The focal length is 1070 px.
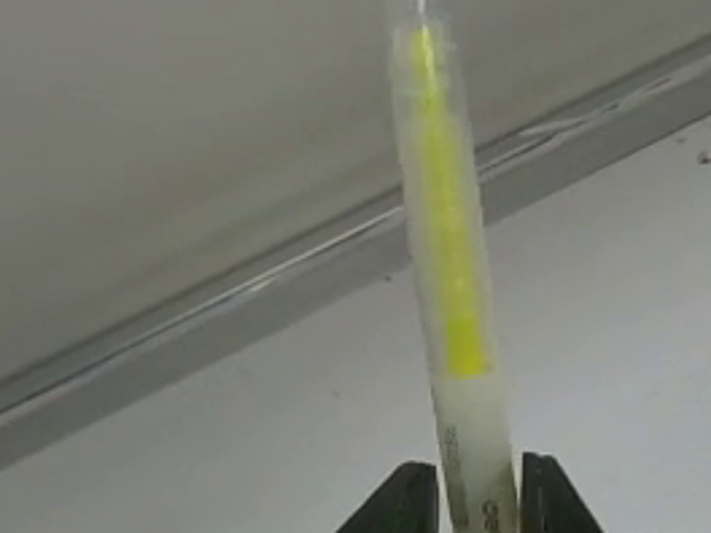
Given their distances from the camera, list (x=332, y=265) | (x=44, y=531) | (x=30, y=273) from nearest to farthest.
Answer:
(x=44, y=531) < (x=30, y=273) < (x=332, y=265)

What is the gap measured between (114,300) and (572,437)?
0.18 m

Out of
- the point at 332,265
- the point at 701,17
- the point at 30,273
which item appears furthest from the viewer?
the point at 701,17

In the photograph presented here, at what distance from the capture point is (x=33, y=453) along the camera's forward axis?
1.285ft

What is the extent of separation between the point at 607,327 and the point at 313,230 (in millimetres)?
129

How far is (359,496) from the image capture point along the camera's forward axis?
351 mm

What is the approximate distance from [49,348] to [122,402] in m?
0.04

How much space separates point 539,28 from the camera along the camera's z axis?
0.42m

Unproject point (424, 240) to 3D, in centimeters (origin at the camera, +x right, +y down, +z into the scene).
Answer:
(0.9, -0.3, 14.1)

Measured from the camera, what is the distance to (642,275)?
38.8cm

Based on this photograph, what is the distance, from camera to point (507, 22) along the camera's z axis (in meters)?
0.41

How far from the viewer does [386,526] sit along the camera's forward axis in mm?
114

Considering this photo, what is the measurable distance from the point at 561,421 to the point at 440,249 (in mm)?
228

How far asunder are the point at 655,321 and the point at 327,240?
13.6cm

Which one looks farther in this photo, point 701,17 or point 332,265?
point 701,17

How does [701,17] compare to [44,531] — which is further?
[701,17]

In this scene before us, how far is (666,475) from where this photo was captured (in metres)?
0.33

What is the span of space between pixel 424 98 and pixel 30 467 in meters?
0.29

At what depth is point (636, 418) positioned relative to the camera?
1.139 ft

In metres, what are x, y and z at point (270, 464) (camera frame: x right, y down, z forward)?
(-0.028, 0.068, 0.367)

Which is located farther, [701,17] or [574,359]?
[701,17]

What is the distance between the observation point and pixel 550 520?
0.11 meters

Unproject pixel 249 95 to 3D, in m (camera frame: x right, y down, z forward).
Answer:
(-0.036, -0.059, 0.384)
